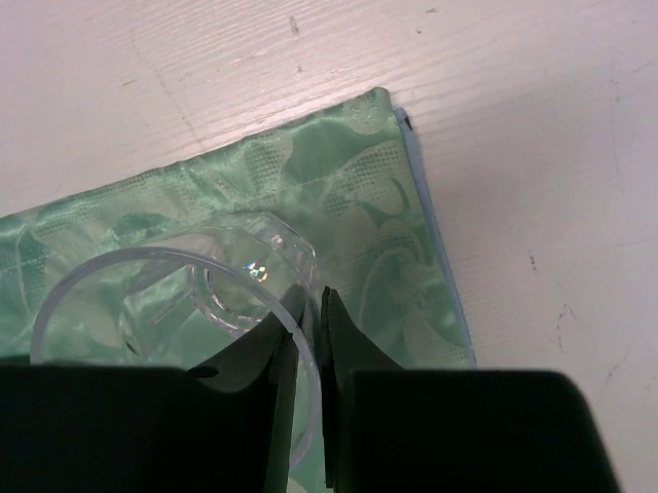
What is the distance between the camera and point [599, 340]? 20.8 cm
In this picture, how far from the camera is point [239, 158]? 20.6 cm
Does point [423, 144] fall at a range of less than 9 cm from the camera? Return a boolean. false
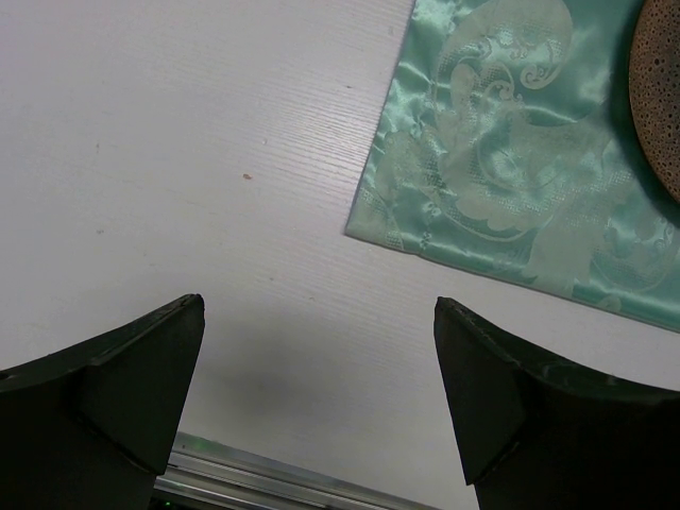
What is the distance between the camera and point [318, 149]? 31.3 cm
In this picture, how far from the camera is point [590, 277]? 31.7 cm
Does point [558, 205] fall at a range of less than 71 cm from the camera? Return a boolean. true
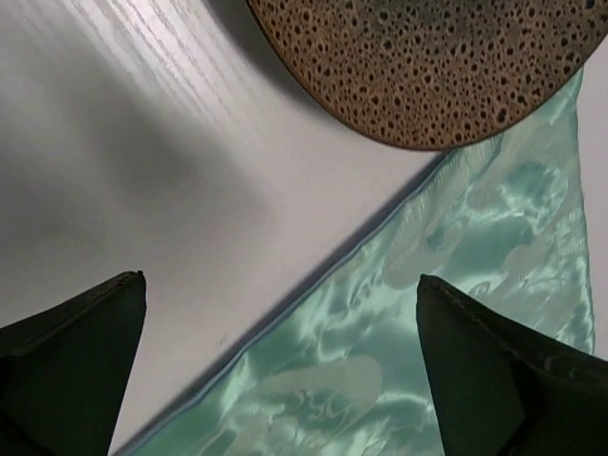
What is the distance between the camera and point [34, 200]? 15.9 cm
In this picture, how far from the camera is point [279, 261]? 22.8 cm
Does point [126, 248] fall at a range of less than 7.4 cm from the camera? Return a boolean. false
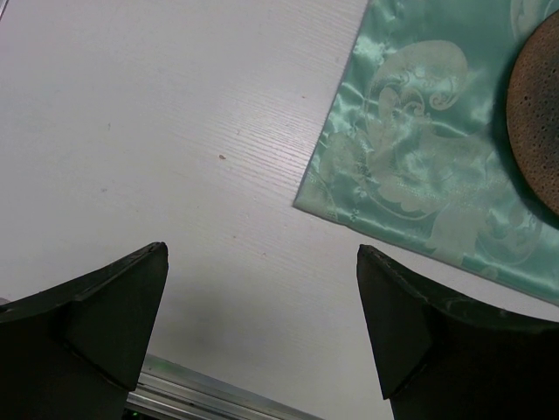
What is the distance between the camera and point [110, 267]? 11.1 cm
In this picture, how far from the camera is point [483, 187]? 34.6 cm
Does point [247, 92] fall at a range of less than 20 cm from the camera? Return a boolean. false
